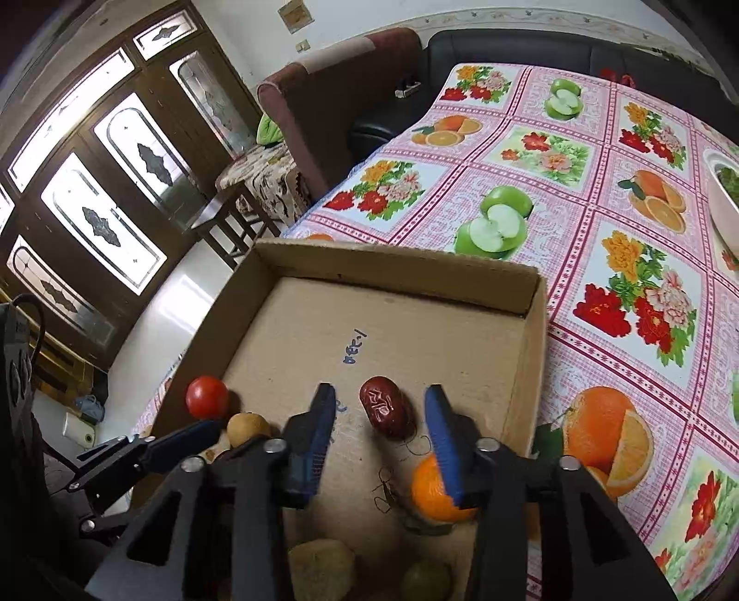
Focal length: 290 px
Q: What depth would a depth sensor at the camera report for the red date at [387, 407]? Report lengths in cm. Digits only.
A: 13.0
Q: What depth would a depth sensor at the camera report for the orange at [436, 492]? Report lengths in cm. Digits only.
A: 9.4
Q: What depth would a depth sensor at the camera report for the fruit-print tablecloth at [600, 194]? Report lengths in cm. Digits only.
A: 17.0
Q: What depth would a depth sensor at the camera report for the surface at [312, 525]? Report lengths in cm. Digits only.
A: 12.0
Q: What depth would a depth sensor at the camera report for the surface at [203, 271]? Report lengths in cm. Digits only.
A: 210.3
Q: What depth would a depth sensor at the camera report for the surface at [251, 315]? Report lengths in cm. Digits only.
A: 21.5
Q: What's the z-distance of the surface at [173, 186] from the camera? Report lengths in cm. Digits only.
A: 205.9
Q: Estimate the camera's range to the surface at [286, 327]. Report lengths in cm. Digits only.
A: 19.8
